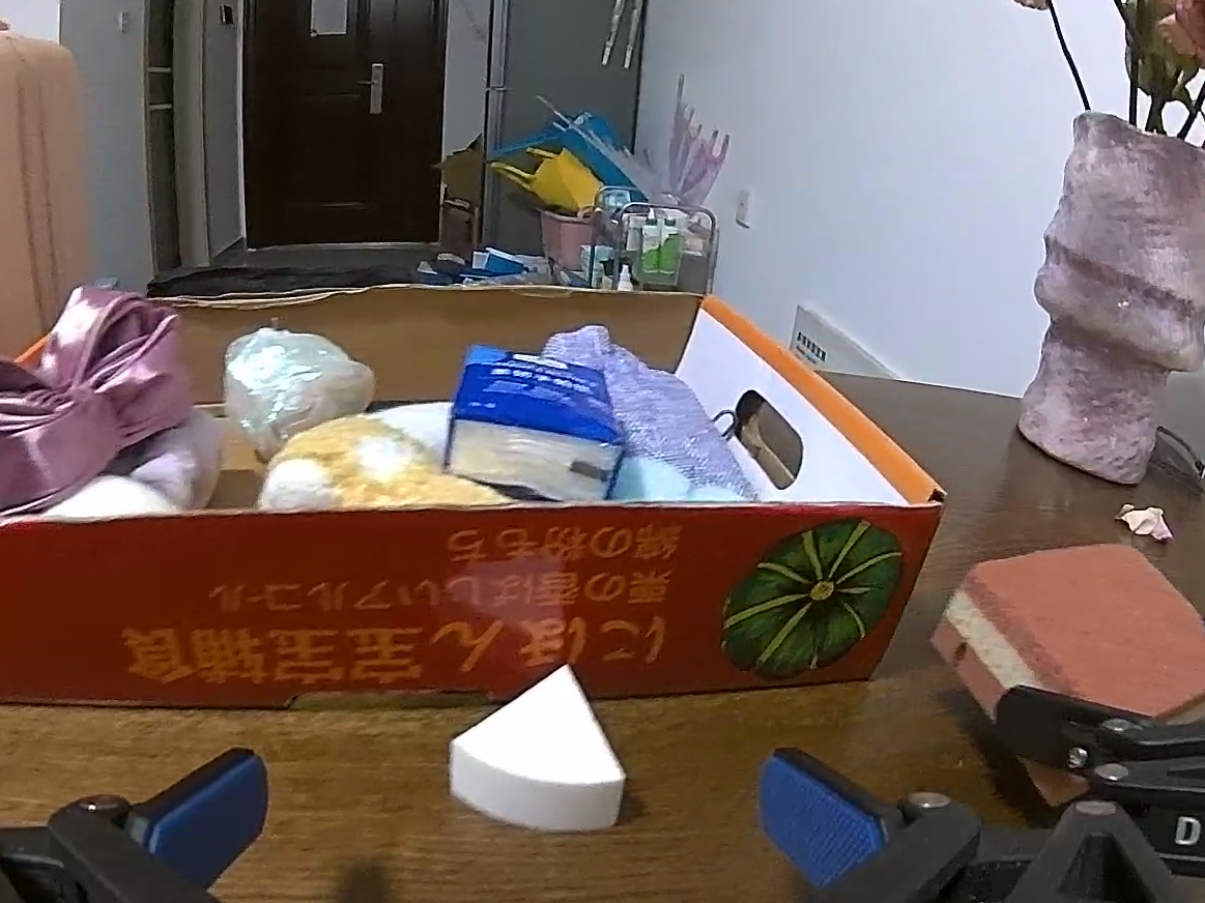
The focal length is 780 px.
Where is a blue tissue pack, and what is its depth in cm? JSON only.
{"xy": [534, 427], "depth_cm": 23.1}
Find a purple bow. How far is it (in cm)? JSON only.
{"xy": [80, 404], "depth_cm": 20.3}
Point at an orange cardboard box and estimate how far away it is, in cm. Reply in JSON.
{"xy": [223, 605], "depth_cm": 19.3}
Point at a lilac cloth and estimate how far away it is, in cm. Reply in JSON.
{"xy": [661, 417], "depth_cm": 30.9}
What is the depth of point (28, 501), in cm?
19.6
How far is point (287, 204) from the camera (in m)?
4.154
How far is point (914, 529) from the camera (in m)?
0.207
